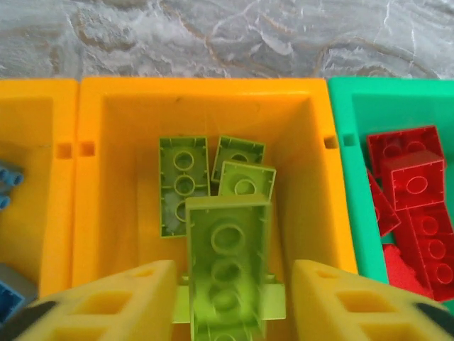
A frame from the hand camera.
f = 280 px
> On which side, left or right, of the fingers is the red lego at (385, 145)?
right
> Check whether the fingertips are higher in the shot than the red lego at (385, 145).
no
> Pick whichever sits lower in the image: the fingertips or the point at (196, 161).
the fingertips
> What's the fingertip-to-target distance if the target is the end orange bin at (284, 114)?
9.2 cm
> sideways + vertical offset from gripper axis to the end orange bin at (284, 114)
right by 2.7 cm and up by 3.4 cm
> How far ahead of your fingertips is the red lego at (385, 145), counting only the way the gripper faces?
11.9 cm
